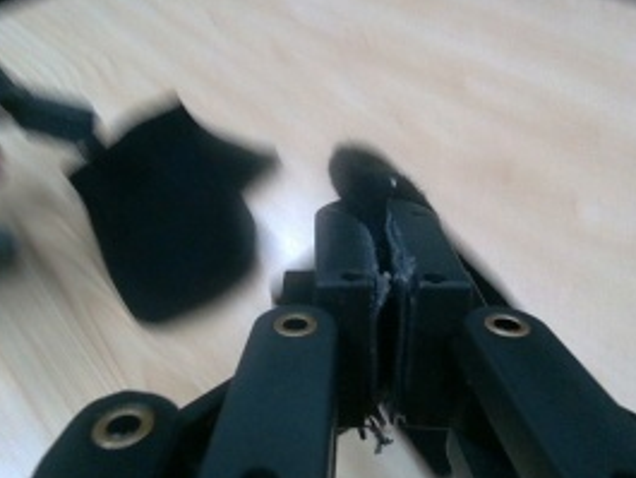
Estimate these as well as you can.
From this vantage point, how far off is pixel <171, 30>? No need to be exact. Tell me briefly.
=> 44 centimeters, roughly.
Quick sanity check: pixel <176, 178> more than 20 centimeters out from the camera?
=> yep
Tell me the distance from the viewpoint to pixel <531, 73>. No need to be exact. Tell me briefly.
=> It's 37 centimeters away.
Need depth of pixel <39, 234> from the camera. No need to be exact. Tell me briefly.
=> Depth: 30 centimeters.
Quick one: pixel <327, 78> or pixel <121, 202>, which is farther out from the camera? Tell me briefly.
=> Pixel <327, 78> is the more distant one.
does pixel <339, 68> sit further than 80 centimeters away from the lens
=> nope
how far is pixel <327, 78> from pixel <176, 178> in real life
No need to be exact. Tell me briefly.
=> My estimate is 14 centimeters.
